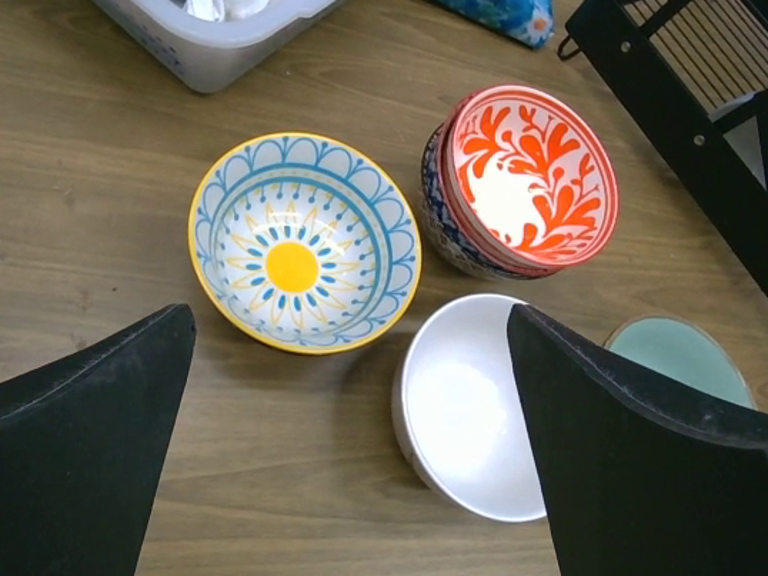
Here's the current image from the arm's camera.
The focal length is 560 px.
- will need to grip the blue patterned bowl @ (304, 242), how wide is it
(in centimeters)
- Roughly 12.2 cm
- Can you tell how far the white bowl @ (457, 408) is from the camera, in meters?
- Roughly 0.334 m
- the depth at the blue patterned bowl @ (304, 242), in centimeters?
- Roughly 33.1 cm
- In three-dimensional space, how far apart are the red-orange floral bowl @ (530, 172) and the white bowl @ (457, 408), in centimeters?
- Roughly 16.0 cm
